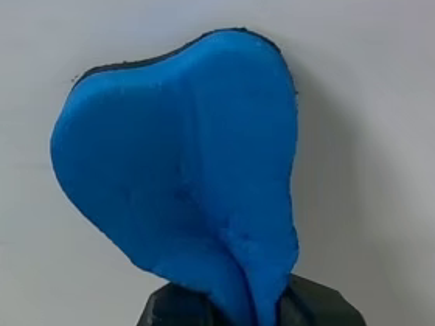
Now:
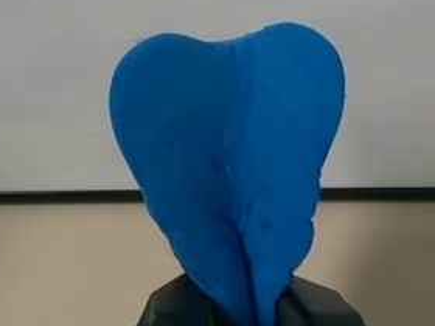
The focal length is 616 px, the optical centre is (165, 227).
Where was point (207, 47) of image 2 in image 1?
moved
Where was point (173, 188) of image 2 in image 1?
moved
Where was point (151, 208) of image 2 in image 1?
moved
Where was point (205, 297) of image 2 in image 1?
on the gripper
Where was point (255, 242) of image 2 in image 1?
moved
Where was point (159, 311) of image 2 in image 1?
on the gripper
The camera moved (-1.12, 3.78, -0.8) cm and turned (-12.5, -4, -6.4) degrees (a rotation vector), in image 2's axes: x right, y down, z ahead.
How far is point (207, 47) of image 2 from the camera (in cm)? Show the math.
Match in image 1: it moved, so can't triangulate
Depth ≈ 9.1 cm
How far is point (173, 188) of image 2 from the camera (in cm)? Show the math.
Match in image 1: it moved, so can't triangulate
Depth ≈ 8.7 cm
